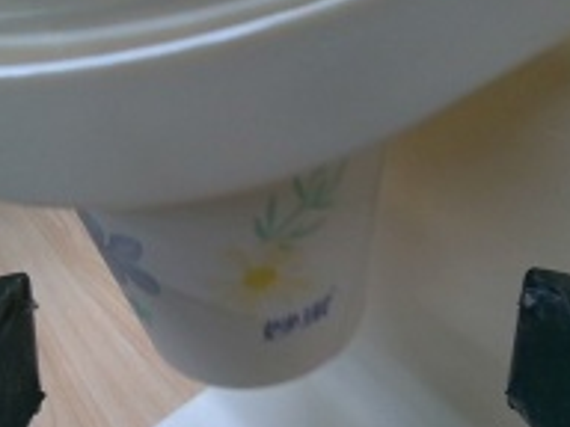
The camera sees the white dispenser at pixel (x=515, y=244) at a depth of 145 mm.
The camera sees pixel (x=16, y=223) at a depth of 356 mm.
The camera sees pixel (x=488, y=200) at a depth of 145 mm.
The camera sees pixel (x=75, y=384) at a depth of 264 mm.
